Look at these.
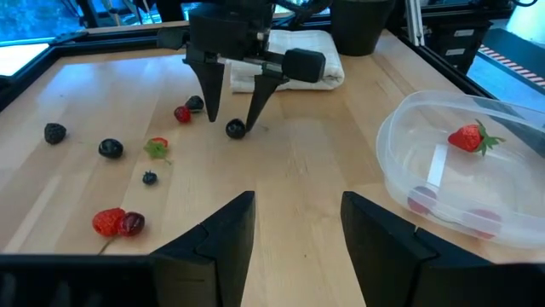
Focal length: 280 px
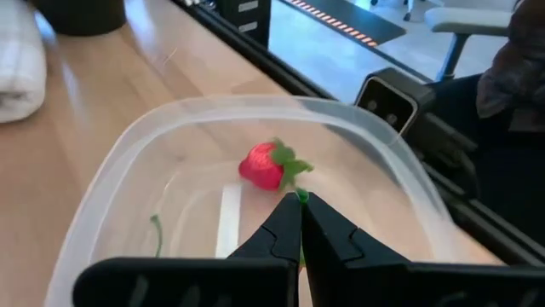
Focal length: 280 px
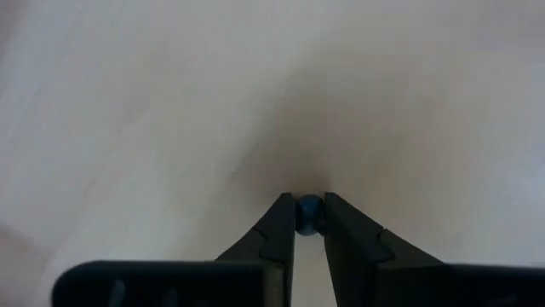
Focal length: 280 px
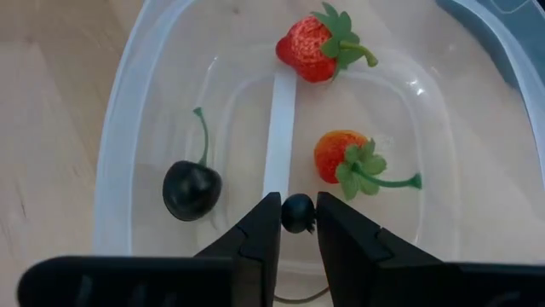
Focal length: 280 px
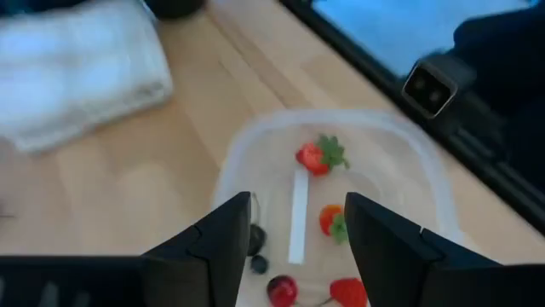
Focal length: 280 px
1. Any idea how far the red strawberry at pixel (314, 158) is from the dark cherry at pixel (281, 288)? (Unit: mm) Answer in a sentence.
That's roughly 107 millimetres.
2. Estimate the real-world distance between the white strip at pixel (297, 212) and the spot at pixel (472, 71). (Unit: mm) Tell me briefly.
192 millimetres or so.
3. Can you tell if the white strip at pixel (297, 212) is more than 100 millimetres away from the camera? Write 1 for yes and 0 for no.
1
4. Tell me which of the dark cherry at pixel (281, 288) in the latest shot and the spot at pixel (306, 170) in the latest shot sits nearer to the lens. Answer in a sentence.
That's the dark cherry at pixel (281, 288) in the latest shot.
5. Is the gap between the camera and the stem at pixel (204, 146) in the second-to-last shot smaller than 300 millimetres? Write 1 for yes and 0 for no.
1
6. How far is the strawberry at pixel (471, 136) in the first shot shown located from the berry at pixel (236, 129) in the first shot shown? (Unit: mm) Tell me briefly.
Somewhere around 265 millimetres.
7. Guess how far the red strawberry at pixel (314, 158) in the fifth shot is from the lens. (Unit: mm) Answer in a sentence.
The camera is 239 millimetres from the red strawberry at pixel (314, 158) in the fifth shot.
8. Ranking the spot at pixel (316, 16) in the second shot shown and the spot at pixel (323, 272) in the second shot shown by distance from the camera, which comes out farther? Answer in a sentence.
The spot at pixel (316, 16) in the second shot shown is further away.
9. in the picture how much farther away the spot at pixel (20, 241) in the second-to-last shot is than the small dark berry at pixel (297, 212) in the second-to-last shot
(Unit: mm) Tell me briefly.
26 millimetres farther.
